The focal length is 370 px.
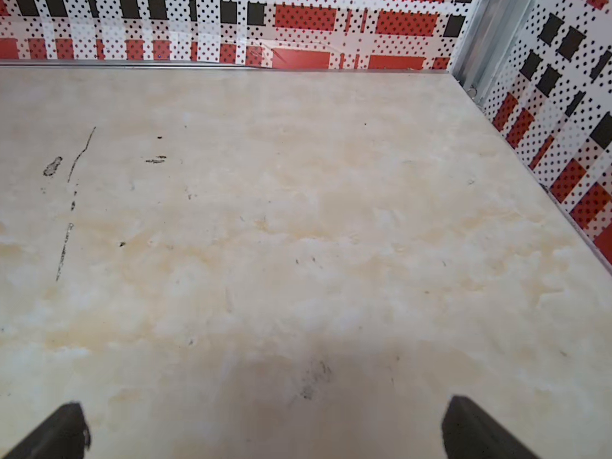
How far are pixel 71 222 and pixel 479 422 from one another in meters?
0.242

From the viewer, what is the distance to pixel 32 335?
0.580 ft

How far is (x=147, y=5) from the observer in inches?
15.13

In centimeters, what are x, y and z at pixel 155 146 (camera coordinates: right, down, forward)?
(-12.6, -6.5, 29.1)

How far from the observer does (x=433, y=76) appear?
16.72 inches

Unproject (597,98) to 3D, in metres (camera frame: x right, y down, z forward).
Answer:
(0.239, -0.103, 0.341)

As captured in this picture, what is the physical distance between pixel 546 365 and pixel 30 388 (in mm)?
266

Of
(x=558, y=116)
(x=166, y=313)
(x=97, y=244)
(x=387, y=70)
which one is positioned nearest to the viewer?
(x=166, y=313)

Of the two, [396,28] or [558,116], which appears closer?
[558,116]

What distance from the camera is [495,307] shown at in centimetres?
24.1

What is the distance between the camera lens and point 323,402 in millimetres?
185

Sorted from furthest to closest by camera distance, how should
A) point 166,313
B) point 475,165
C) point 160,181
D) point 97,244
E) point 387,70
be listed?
point 387,70, point 475,165, point 160,181, point 97,244, point 166,313

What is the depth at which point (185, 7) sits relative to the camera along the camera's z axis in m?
0.392

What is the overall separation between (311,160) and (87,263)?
18.3cm

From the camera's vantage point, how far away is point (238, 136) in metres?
0.315

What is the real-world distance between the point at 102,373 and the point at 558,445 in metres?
0.221

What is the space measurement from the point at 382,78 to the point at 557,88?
15.7 cm

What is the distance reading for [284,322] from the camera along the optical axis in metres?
0.207

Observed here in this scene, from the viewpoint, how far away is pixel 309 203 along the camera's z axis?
0.897 feet

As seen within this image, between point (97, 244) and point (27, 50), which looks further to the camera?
point (27, 50)

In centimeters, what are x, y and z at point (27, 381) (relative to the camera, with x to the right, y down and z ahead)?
(-13.5, 6.8, 16.3)

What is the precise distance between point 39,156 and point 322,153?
22.9cm

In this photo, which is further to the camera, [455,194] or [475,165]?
[475,165]
